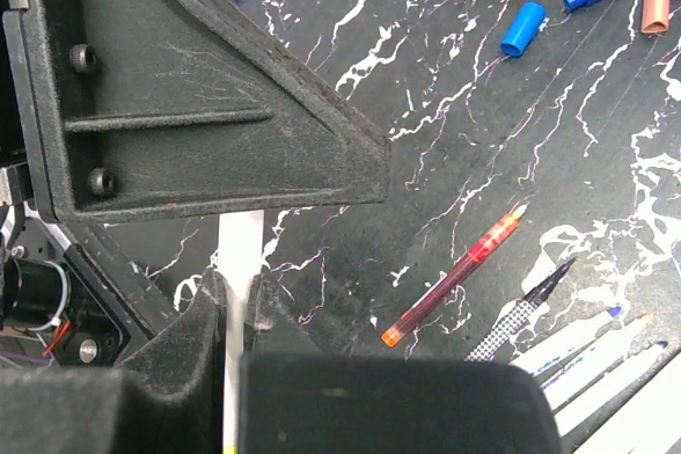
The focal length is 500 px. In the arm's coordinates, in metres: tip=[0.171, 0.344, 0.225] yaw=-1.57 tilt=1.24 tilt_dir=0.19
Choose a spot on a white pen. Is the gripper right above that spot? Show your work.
White pen: pixel (577, 335)
Where the gripper would land: (411, 340)
Offset right in the picture ≈ 0.093 m
Offset up in the picture ≈ -0.003 m
Picture right, in the arm's axes = (cos(yaw), sin(yaw)) = (cos(-1.57), sin(-1.57)) = (0.001, -1.000)
Picture up, in the arm's axes = (-sin(yaw), cos(yaw)) = (1.000, 0.001)
Move = offset right × picture right + offset up × picture up = 0.093 × (0.001, -1.000) + (-0.003) × (1.000, 0.001) = (-0.003, -0.093) m
Goal = tip + move = (0.171, 0.344) + (-0.003, -0.093) = (0.168, 0.251) m
Length of the move = √((-0.003)² + (-0.093)²) = 0.093 m
Lined up (within 0.02 m)? 0.093 ≥ 0.02, so no
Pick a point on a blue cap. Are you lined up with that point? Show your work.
Blue cap: pixel (526, 26)
Where the gripper would land: (411, 340)
Offset right in the picture ≈ 0.097 m
Offset up in the picture ≈ 0.192 m
Picture right, in the arm's axes = (cos(yaw), sin(yaw)) = (cos(-1.57), sin(-1.57)) = (0.001, -1.000)
Picture up, in the arm's axes = (-sin(yaw), cos(yaw)) = (1.000, 0.001)
Move = offset right × picture right + offset up × picture up = 0.097 × (0.001, -1.000) + 0.192 × (1.000, 0.001) = (0.192, -0.097) m
Goal = tip + move = (0.171, 0.344) + (0.192, -0.097) = (0.363, 0.247) m
Length of the move = √(0.192² + (-0.097)²) = 0.215 m
Lined up (within 0.02 m)? 0.215 ≥ 0.02, so no
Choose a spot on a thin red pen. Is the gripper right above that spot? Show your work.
Thin red pen: pixel (498, 232)
Where the gripper would land: (411, 340)
Offset right in the picture ≈ 0.061 m
Offset up in the picture ≈ 0.061 m
Picture right, in the arm's axes = (cos(yaw), sin(yaw)) = (cos(-1.57), sin(-1.57)) = (0.001, -1.000)
Picture up, in the arm's axes = (-sin(yaw), cos(yaw)) = (1.000, 0.001)
Move = offset right × picture right + offset up × picture up = 0.061 × (0.001, -1.000) + 0.061 × (1.000, 0.001) = (0.061, -0.061) m
Goal = tip + move = (0.171, 0.344) + (0.061, -0.061) = (0.232, 0.283) m
Length of the move = √(0.061² + (-0.061)²) = 0.086 m
Lined up (within 0.02 m)? 0.086 ≥ 0.02, so no
